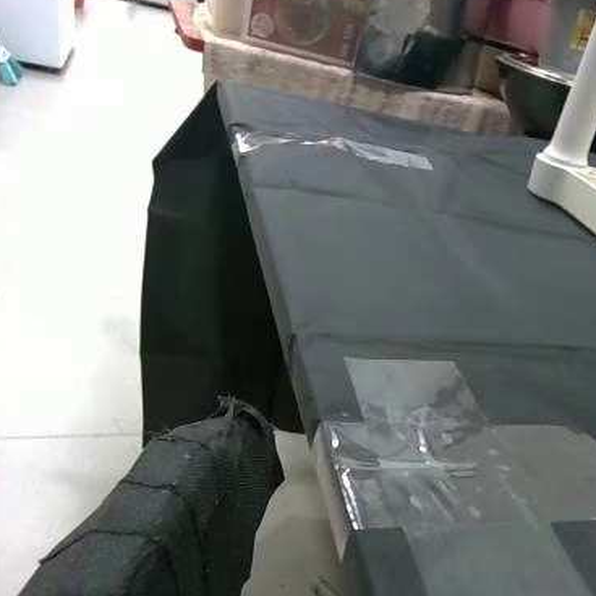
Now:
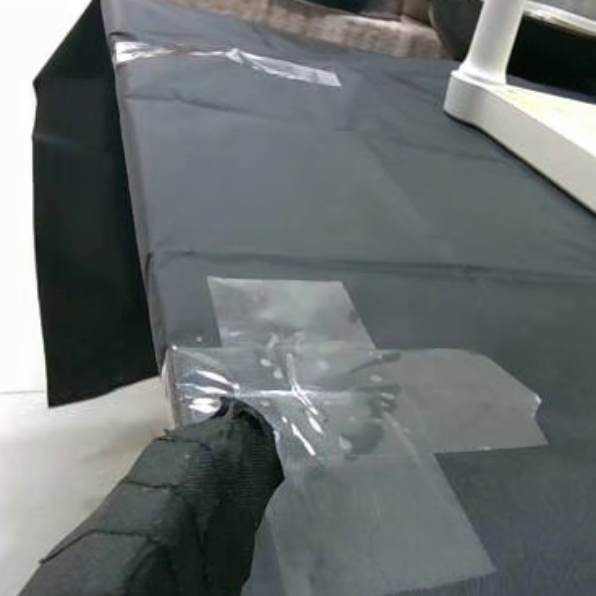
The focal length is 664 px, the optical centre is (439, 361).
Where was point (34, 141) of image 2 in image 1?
[150, 214]
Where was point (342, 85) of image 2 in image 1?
[434, 167]
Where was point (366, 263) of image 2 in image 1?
[472, 343]
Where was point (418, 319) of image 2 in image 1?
[523, 397]
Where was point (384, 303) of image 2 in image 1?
[492, 382]
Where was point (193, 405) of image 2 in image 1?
[347, 476]
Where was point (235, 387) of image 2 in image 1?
[379, 460]
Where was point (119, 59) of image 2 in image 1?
[240, 149]
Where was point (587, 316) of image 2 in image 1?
out of view
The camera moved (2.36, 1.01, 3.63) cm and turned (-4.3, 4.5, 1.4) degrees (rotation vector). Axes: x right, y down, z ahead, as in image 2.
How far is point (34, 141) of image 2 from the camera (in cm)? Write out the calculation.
Match in image 1: (150, 214)
Lens distortion: small
Corrected for the turn = (150, 214) rotated by (4.3, -4.5, -1.4) degrees = (75, 162)
Parallax in x = 75 - 34 = 41 px
Pixels from centre = 75 - 439 = -364 px
Depth = (focal length × move right - pixels from centre × move ahead) / parallax = (664 × 2.36 - (-364) × 3.63) / 41 = (1567.04 - (-1321.32)) / 41 = 2888.36 / 41 = 70.4 cm
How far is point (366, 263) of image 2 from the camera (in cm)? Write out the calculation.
Match in image 1: (472, 343)
Lens distortion: small
Corrected for the turn = (472, 343) rotated by (4.3, -4.5, -1.4) degrees = (419, 293)
Parallax in x = 419 - 366 = 53 px
Pixels from centre = 419 - 439 = -20 px
Depth = (focal length × move right - pixels from centre × move ahead) / parallax = (664 × 2.36 - (-20) × 3.63) / 53 = (1567.04 - (-72.6)) / 53 = 1639.64 / 53 = 30.9 cm
